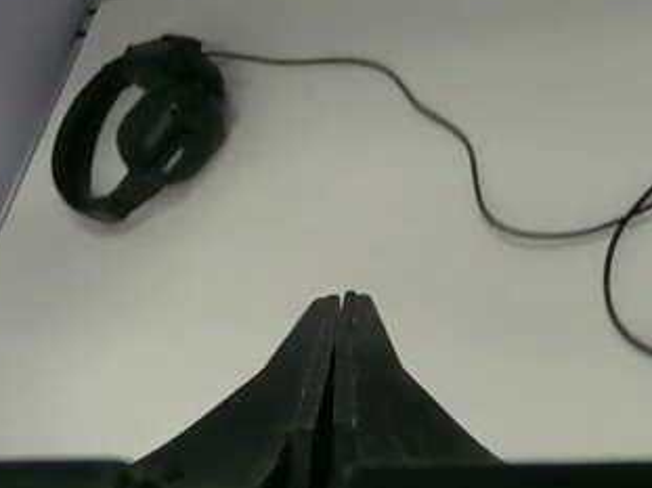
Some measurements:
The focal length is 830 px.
1. I'm checking: point 357,442 further than 0.2 m from the camera?
no
2. Which one is more distant from the lens: point 550,26 or point 170,480?
point 550,26
3. Judge whether point 105,440 lies more than 1 m away from the camera.
no
4. Point 275,329 or point 273,109: which one is nearer the camera?
point 275,329
